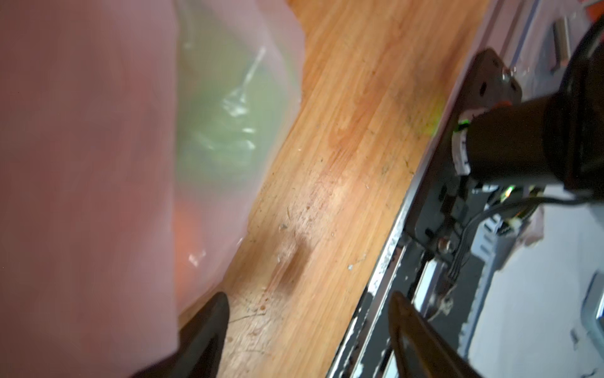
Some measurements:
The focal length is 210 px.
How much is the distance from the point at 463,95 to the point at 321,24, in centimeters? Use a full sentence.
The point at 463,95 and the point at 321,24 are 15.2 centimetres apart.

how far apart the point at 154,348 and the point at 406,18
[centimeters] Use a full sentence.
The distance from the point at 154,348 to the point at 406,18 is 28.0 centimetres.

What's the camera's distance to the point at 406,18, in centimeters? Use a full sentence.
The depth of the point at 406,18 is 18.4 centimetres.

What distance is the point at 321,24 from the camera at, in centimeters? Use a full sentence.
The camera sees the point at 321,24 at a depth of 15.3 centimetres.

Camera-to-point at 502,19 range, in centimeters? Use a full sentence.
The camera's distance to the point at 502,19 comes out to 23.8 centimetres.

